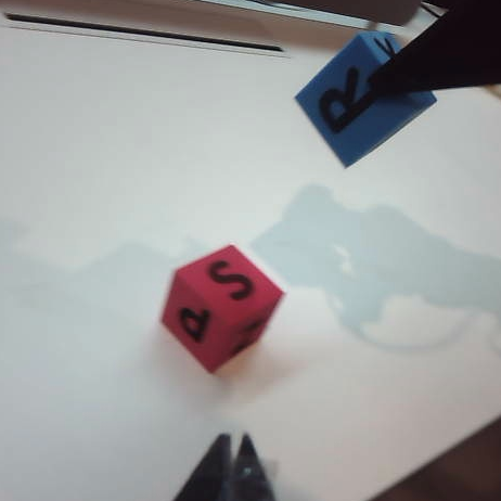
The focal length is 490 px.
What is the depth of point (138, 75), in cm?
56.4
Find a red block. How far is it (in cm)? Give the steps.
Pixel: (221, 306)
Edge pixels: (180, 341), (255, 266)
Size in the image = √((255 − 180)² + (341 − 266)²) = 106 px
Actual size ≈ 7.0 cm
Distance = focal length × actual size ÷ size in the image = 490 × 7.0 ÷ 106 = 32.4 cm
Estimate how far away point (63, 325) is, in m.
0.309
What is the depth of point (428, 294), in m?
0.465
